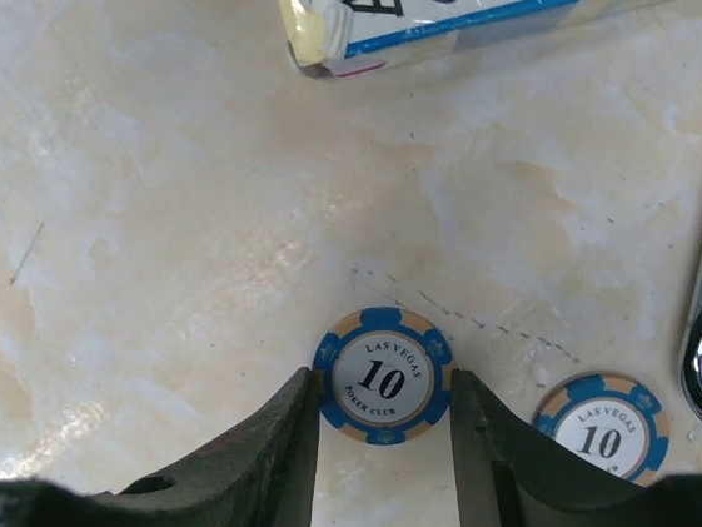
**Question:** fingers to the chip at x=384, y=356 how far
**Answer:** 0.7 cm

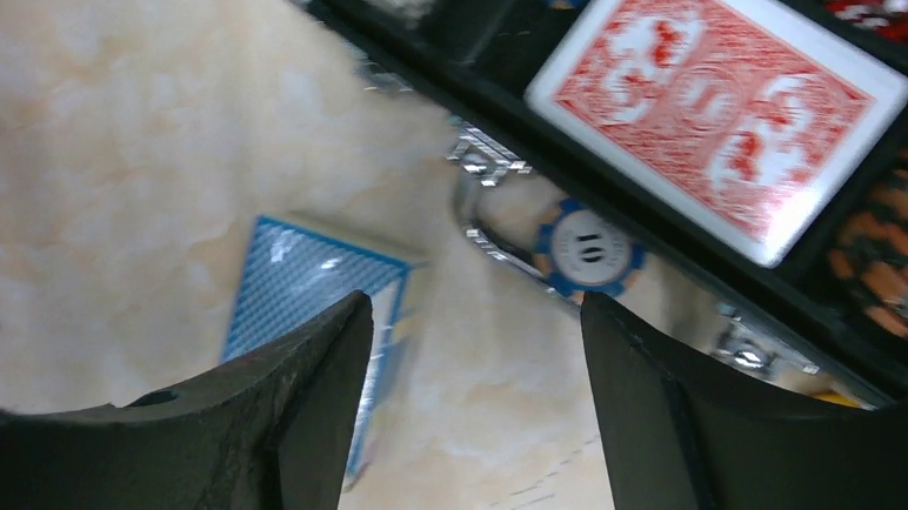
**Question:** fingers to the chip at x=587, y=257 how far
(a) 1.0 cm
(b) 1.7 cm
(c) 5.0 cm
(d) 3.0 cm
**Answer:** c

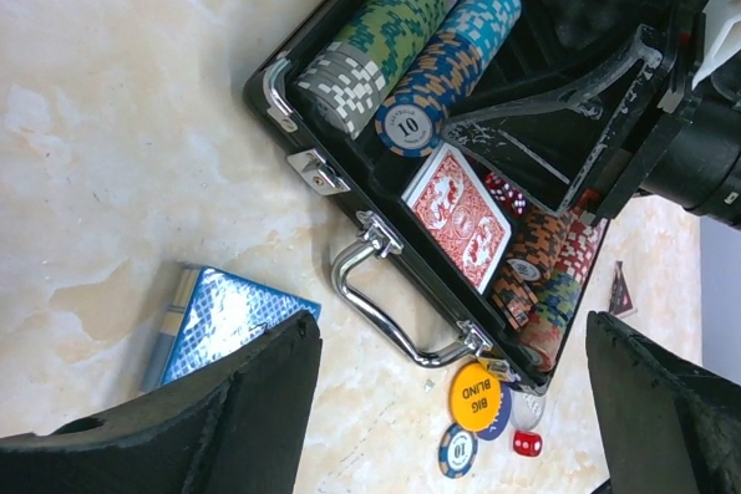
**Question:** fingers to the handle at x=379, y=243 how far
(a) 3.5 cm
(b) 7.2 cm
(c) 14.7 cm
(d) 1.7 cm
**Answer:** c

